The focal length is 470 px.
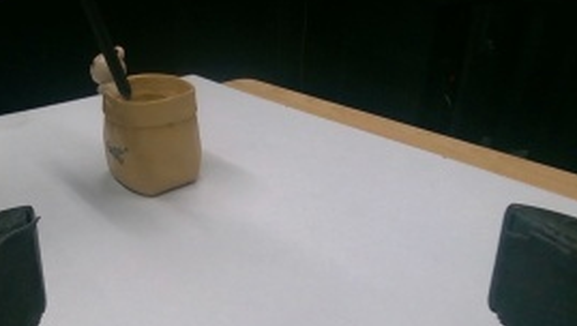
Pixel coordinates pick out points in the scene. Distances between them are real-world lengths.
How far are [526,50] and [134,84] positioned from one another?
5.836 ft

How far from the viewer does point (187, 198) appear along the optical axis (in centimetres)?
35.2

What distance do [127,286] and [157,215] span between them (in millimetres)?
80

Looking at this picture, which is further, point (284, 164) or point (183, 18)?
point (183, 18)

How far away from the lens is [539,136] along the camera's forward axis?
1896 millimetres

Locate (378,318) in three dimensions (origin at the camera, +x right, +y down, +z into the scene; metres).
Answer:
(0.046, 0.080, 0.244)

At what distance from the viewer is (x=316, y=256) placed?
29.2 centimetres

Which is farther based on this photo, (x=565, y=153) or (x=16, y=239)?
(x=565, y=153)

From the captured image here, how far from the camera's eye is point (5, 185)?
35.7 cm

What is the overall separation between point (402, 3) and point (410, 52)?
0.155m

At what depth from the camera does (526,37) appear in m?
1.788

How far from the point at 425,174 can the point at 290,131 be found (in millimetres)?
146

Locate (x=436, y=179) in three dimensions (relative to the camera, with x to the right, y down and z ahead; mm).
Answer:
(118, 14, 400)

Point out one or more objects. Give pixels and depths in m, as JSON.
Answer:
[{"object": "small tan cup", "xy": [151, 136], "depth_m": 0.333}]

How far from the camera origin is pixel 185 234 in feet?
1.004

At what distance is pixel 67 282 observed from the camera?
0.253m

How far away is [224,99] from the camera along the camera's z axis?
1.936 ft

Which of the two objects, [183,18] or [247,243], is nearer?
[247,243]
